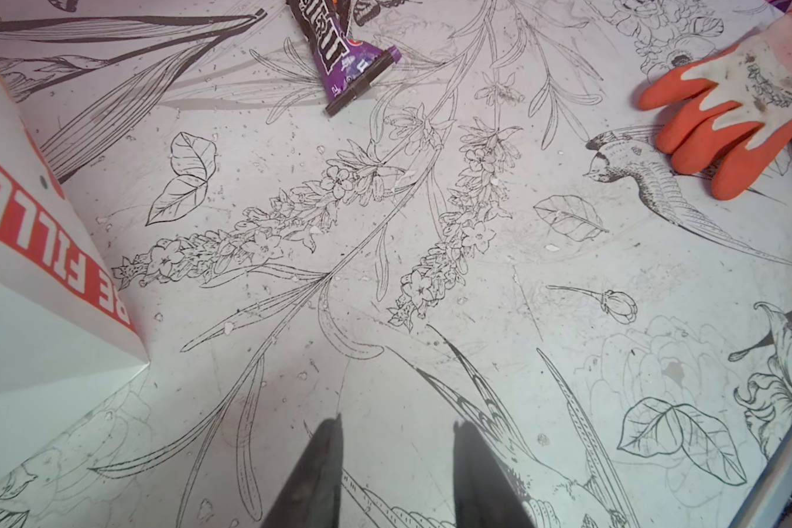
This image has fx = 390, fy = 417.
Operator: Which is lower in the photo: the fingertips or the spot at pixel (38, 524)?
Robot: In the photo, the spot at pixel (38, 524) appears lower than the fingertips.
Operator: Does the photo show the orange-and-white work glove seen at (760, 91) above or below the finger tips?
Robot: The orange-and-white work glove seen at (760, 91) appears above the finger tips in the photo.
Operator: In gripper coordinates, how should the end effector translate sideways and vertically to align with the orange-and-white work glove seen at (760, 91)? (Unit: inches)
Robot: You'd move 11.4in right and 1.3in up.
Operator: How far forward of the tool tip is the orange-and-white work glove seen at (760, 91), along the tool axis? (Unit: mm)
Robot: Around 261mm to go.
